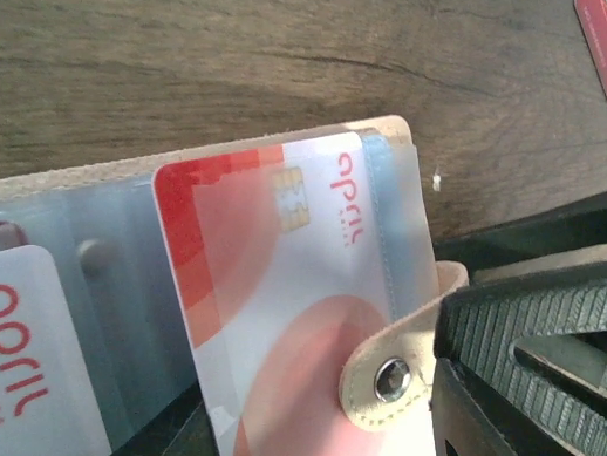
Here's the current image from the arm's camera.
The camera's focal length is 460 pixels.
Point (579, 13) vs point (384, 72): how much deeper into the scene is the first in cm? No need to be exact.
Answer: About 5 centimetres.
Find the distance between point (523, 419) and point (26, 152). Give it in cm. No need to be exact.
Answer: About 9 centimetres.
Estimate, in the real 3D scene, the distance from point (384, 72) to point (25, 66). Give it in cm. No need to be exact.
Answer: About 8 centimetres.
